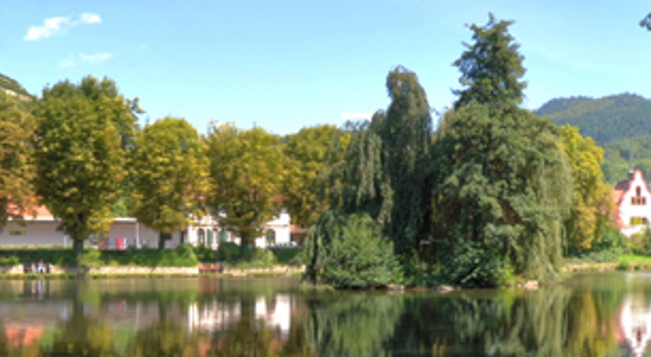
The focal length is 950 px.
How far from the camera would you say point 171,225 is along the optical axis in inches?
2305

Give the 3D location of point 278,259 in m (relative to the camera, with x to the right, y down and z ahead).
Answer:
(-3.22, 5.49, 64.07)

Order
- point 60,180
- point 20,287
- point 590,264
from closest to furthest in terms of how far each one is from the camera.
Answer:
point 20,287 < point 60,180 < point 590,264

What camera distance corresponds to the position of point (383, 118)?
40.4 metres

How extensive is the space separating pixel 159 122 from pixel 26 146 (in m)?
8.86

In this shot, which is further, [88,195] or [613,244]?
[613,244]

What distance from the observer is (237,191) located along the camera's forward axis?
203 ft

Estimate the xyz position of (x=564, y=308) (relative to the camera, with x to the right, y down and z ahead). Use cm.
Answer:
(686, 385, 2887)

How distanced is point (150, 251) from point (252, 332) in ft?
129

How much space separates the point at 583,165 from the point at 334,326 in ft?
149

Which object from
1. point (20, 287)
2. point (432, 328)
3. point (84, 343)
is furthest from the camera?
point (20, 287)

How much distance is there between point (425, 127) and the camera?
133ft

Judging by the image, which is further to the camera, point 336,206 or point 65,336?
point 336,206

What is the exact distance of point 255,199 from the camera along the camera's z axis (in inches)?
2475

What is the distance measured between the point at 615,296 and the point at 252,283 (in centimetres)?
1719

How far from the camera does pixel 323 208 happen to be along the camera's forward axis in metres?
41.8

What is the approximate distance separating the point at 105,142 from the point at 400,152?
21.8 meters

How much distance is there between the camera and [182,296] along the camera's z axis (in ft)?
116

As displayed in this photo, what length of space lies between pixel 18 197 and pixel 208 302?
2685 cm

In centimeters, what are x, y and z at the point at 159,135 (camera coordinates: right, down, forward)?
(-1035, -267, 5834)

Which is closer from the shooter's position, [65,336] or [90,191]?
[65,336]

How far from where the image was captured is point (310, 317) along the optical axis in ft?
83.1

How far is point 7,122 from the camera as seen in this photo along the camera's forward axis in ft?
178
